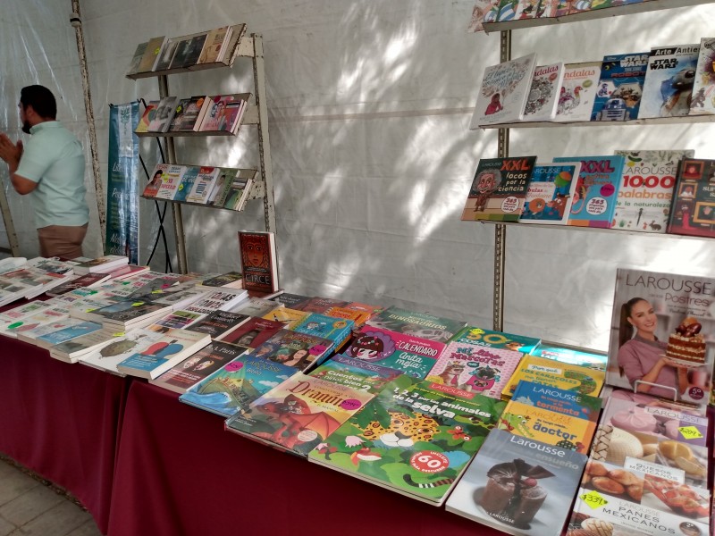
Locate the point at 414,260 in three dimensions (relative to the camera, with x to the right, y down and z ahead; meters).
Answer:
(0.30, -0.04, 2.62)

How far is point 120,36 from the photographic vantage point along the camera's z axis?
352cm

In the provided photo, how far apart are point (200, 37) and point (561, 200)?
7.41 ft

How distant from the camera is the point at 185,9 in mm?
3141

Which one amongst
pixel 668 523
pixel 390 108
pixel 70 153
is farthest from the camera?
pixel 70 153

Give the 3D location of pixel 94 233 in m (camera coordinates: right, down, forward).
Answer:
(-2.30, -0.30, 4.32)

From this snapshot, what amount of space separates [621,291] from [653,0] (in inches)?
31.5

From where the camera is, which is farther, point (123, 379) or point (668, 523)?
point (123, 379)

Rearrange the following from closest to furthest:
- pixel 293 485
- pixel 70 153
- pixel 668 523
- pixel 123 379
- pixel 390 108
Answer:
pixel 668 523, pixel 293 485, pixel 123 379, pixel 390 108, pixel 70 153

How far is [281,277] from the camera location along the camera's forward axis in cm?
320

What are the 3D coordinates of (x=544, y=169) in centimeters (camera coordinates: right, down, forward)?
(61, -32, 159)

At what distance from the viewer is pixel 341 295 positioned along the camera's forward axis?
115 inches

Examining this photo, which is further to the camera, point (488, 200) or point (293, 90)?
point (293, 90)

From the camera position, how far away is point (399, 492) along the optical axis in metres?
0.97

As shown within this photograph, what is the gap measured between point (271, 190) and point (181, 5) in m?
1.37

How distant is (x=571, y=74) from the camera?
1517 millimetres

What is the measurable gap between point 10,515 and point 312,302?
1.56 m

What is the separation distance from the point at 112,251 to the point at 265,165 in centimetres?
184

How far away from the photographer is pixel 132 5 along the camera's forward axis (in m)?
3.39

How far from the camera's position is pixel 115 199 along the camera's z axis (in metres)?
3.81

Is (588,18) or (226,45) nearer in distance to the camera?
(588,18)

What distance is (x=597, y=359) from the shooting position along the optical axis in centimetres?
146

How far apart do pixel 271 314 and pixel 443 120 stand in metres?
1.27
